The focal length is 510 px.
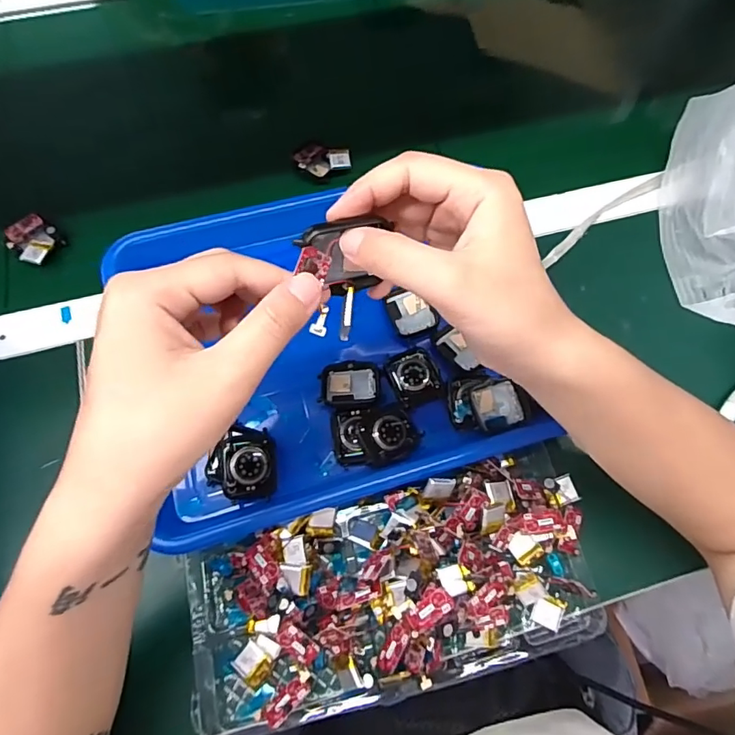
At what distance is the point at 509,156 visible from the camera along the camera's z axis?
1.026m

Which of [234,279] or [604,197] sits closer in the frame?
[234,279]

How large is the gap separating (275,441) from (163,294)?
0.192m

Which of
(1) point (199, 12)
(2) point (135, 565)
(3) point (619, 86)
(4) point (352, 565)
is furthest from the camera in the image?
(3) point (619, 86)

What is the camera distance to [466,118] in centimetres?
98.8

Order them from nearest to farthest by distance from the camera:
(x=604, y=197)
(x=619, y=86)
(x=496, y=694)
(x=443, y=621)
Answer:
(x=443, y=621), (x=496, y=694), (x=604, y=197), (x=619, y=86)

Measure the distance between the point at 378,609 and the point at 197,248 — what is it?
1.068ft

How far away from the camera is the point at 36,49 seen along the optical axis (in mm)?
1332

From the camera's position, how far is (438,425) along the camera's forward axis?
372 millimetres

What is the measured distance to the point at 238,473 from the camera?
0.344 meters

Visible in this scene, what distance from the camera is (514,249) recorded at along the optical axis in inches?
8.34

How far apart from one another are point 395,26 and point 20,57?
1068 millimetres

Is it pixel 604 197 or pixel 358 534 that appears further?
pixel 604 197

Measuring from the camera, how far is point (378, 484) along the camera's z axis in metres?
0.360

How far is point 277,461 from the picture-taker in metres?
0.362

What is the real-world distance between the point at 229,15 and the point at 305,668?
2.829 feet

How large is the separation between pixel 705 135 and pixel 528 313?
0.356 meters

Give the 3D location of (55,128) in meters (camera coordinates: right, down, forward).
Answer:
(-0.888, -0.682, 1.480)

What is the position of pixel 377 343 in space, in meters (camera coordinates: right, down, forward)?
(0.008, -0.018, 0.383)

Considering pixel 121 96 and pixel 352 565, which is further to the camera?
pixel 121 96

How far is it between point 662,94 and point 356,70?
0.547 metres

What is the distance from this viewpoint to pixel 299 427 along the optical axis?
37.1 centimetres

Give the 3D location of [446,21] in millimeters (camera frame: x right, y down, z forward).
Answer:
(139, -611, 886)
